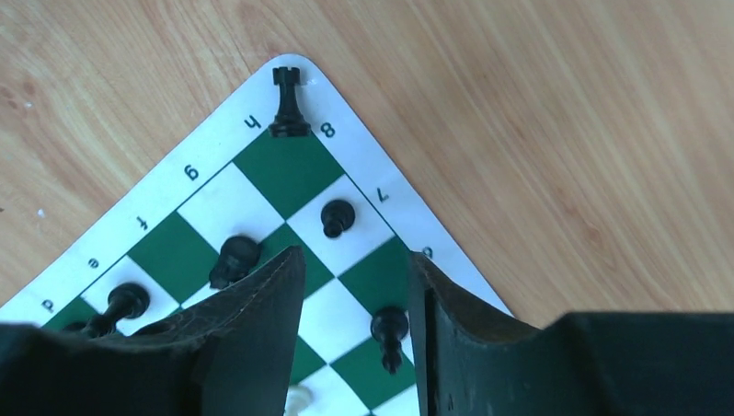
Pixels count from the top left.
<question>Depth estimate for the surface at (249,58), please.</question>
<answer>16.6 cm</answer>
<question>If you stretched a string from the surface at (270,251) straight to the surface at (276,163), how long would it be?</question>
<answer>4.4 cm</answer>
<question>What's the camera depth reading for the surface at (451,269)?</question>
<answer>19.1 cm</answer>
